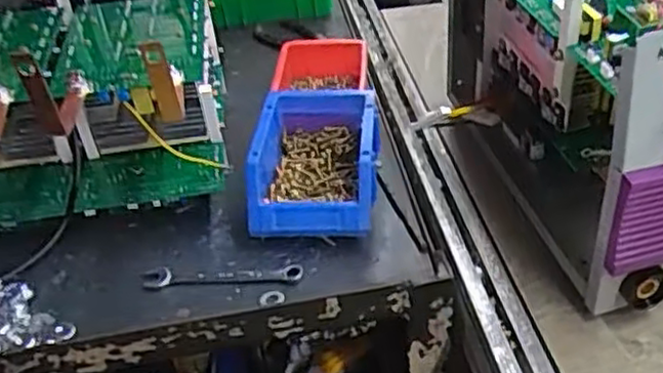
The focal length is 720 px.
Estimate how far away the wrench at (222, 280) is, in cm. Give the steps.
Edge pixels: (142, 280), (303, 274)
Physical size parallel to the image plane ≈ 13.6 cm
Size in pixels = sqrt((303 - 142)^2 + (280 - 274)^2) = 161 px
Depth = focal length * physical size / size in pixels = 720 * 13.6 / 161 = 60.8 cm
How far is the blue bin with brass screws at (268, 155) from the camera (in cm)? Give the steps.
Edge pixels: (312, 89), (312, 237)
Physical size parallel to the image plane ≈ 13.7 cm
Size in pixels = 237 - 89 = 148 px
Depth = focal length * physical size / size in pixels = 720 * 13.7 / 148 = 66.6 cm
